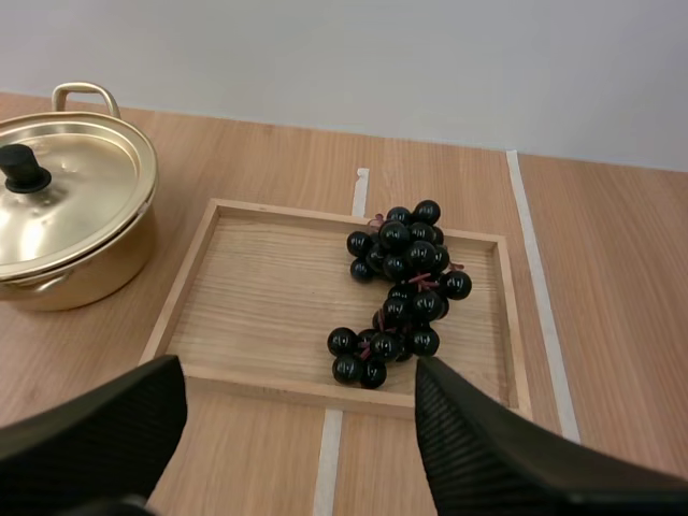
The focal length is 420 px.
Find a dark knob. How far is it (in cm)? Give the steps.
Location: (27, 177)
Edges: (25, 146), (25, 192)
Apparent size = 192 - 146 = 46 px
True size ≈ 3.2 cm
Distance from the camera = focal length · true size / apparent size = 420 · 3.2 / 46 = 29.2 cm
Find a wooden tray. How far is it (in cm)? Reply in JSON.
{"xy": [263, 287], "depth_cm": 33.2}
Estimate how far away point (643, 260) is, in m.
0.383
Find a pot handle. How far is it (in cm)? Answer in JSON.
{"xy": [62, 90], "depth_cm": 34.6}
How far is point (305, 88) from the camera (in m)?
0.435
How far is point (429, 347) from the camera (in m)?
0.271
